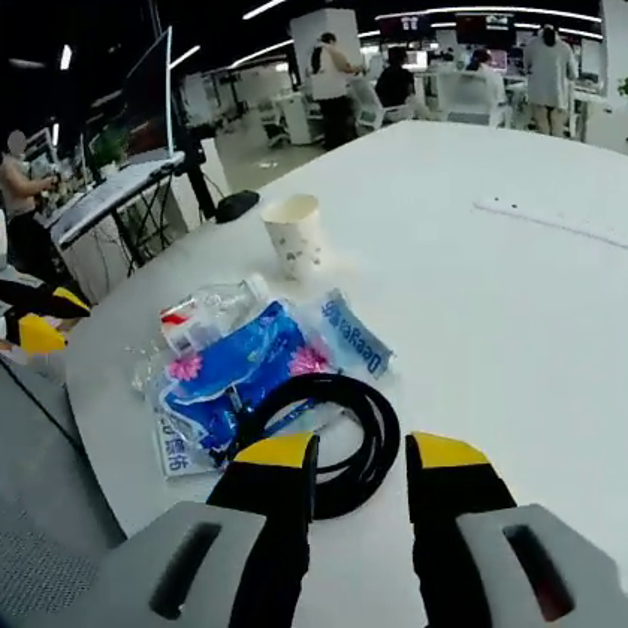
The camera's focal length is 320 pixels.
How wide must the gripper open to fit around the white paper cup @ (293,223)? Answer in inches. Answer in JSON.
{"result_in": 2.2}

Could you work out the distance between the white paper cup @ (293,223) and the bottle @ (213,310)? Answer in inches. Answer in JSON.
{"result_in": 4.5}

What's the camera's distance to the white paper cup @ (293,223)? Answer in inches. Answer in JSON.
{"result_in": 12.0}

